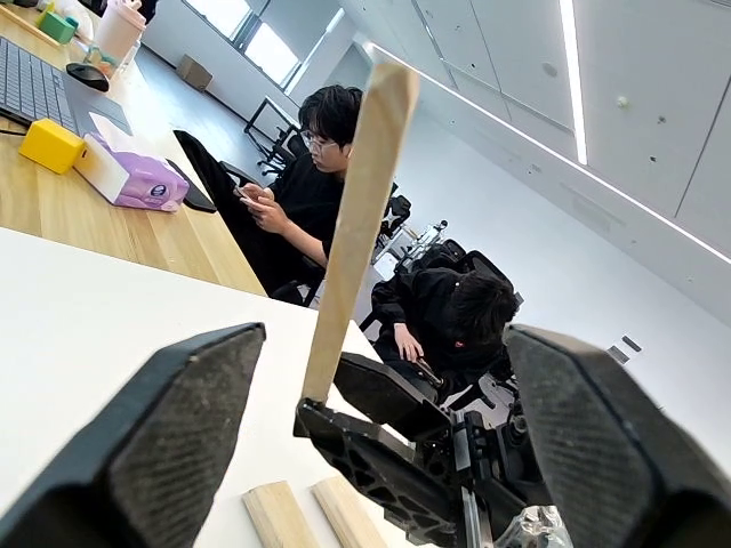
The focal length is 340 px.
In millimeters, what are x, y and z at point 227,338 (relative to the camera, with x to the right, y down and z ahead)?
(-34, 8, 78)

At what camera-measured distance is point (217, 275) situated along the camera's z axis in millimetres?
585

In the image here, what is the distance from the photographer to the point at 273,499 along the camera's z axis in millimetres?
303

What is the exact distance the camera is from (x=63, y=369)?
28.6cm

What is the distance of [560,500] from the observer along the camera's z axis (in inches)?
2.77

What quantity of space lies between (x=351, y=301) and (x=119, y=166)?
576mm

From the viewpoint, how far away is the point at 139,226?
0.534 metres

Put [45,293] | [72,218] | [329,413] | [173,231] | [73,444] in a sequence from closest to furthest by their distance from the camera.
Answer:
[73,444] < [329,413] < [45,293] < [72,218] < [173,231]

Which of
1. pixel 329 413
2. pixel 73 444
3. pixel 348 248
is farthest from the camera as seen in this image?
pixel 329 413

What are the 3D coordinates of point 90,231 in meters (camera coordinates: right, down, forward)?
(-0.374, -0.092, 0.453)

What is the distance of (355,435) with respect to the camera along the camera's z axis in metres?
0.163

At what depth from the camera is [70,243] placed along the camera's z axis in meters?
0.412

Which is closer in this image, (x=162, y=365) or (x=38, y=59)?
(x=162, y=365)

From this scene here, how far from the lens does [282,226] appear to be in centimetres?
108.6

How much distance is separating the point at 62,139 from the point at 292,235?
655 mm

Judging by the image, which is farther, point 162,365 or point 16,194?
point 16,194

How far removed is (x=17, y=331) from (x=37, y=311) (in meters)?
0.030

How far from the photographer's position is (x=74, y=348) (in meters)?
0.305

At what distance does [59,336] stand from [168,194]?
0.367 m

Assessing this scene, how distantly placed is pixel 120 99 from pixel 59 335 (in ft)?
2.659

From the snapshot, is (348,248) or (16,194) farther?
(16,194)

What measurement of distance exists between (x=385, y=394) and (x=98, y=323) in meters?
0.316

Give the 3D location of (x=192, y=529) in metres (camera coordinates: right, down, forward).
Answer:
(-0.034, 0.042, 0.063)
